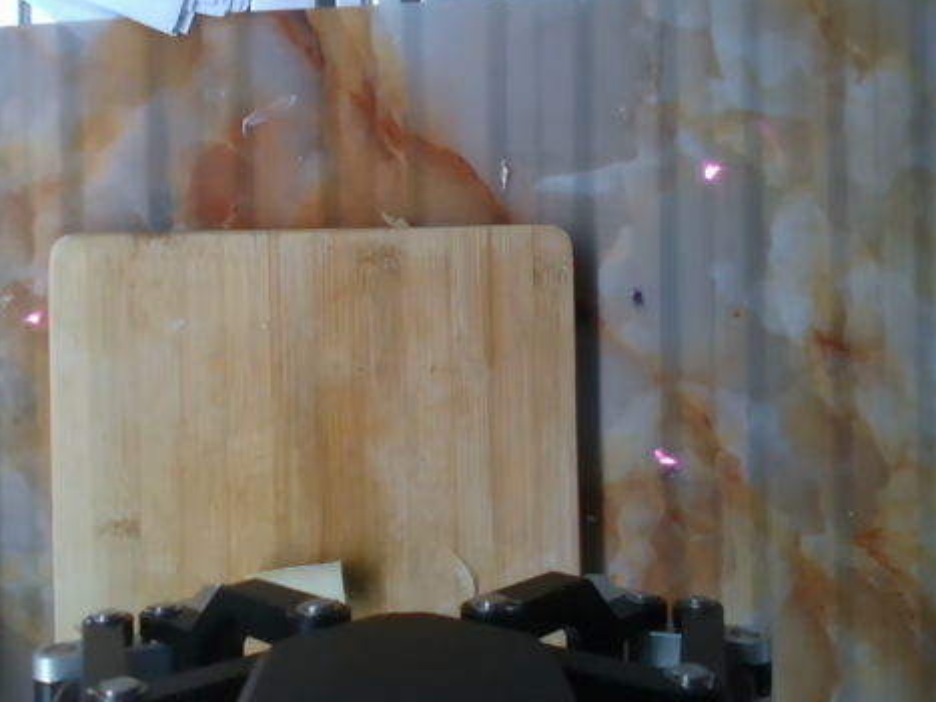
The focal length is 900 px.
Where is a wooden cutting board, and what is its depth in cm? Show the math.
Location: (311, 378)
Endpoints: (52, 436), (573, 423)
Size in the image = sqrt((573 - 52)**2 + (436 - 423)**2) = 521 px
Physical size ~ 23.3 cm
Distance = focal length * physical size / size in the image = 900 * 23.3 / 521 = 40.2 cm
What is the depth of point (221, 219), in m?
0.424
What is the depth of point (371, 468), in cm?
40.8
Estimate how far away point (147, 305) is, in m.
0.405
